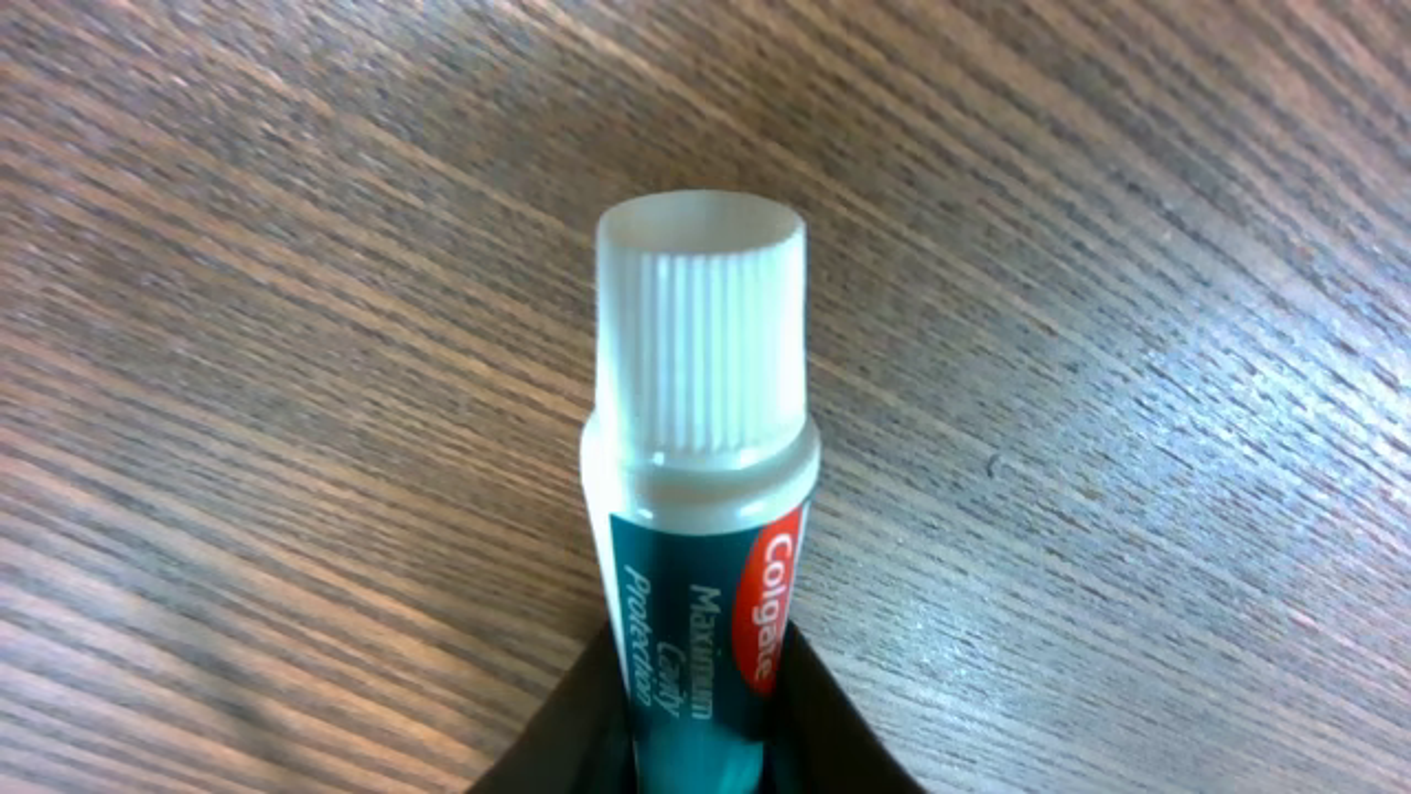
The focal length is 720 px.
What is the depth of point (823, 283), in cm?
7.3
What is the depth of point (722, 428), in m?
0.06
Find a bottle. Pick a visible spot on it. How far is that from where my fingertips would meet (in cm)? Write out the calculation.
Where the fingertips would meet: at (699, 652), depth ≈ 9.5 cm
Bottle: at (702, 451), depth ≈ 5.9 cm
Forward = object depth − fingertip depth = 5.9 − 9.5 = -3.6 cm
Right of the fingertips ≈ 0.1 cm
Down from the fingertips ≈ -2.9 cm
Distance = √(forward² + right² + down²) = √((-3.6)² + 0.1² + (-2.9)²) = 4.6 cm
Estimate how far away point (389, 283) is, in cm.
7.3
